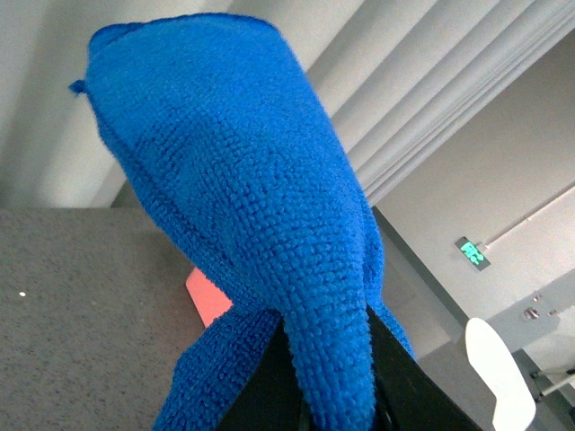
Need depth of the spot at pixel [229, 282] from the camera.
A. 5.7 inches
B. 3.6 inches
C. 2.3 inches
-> B
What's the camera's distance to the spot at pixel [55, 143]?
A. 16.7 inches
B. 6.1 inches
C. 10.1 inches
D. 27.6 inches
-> A
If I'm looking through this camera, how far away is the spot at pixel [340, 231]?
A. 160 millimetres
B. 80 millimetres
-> B
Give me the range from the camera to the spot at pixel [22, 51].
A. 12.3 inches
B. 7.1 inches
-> A
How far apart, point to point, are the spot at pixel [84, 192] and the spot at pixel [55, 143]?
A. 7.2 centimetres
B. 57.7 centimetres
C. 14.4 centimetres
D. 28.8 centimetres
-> A
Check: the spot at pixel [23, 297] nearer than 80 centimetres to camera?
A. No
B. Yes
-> B
